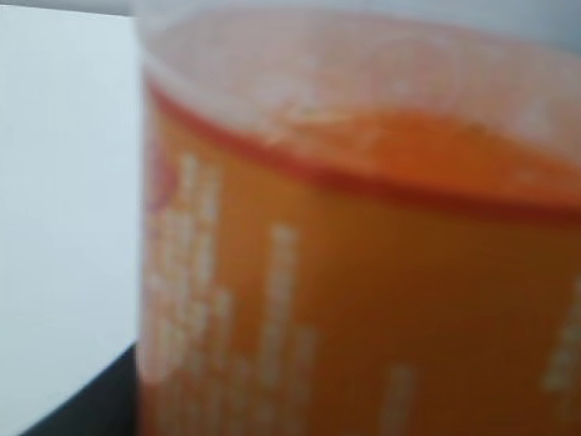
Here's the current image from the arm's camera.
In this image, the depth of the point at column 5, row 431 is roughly 25.9 cm.
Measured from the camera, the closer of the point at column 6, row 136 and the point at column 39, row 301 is the point at column 39, row 301.
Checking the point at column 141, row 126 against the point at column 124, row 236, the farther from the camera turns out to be the point at column 141, row 126.
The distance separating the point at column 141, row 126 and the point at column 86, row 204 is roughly 9.7 cm.
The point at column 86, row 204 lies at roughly 38.3 cm from the camera.
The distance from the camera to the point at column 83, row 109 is 48.2 cm.
